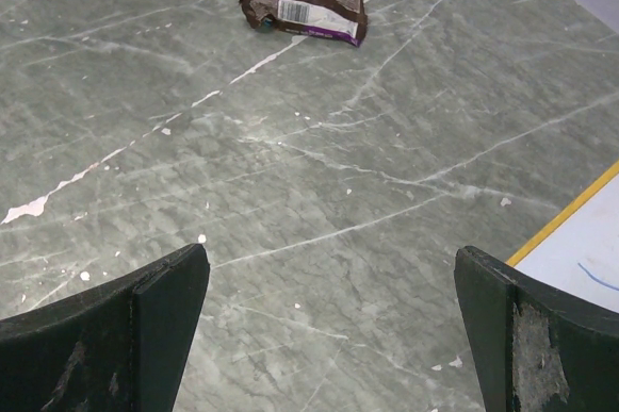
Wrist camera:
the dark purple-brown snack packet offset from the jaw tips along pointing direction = 33 centimeters.
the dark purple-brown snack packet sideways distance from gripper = 4 centimeters left.
